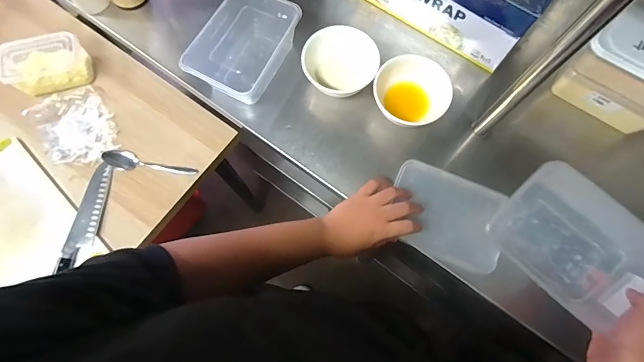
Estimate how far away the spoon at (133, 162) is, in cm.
69.8
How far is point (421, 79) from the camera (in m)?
0.534
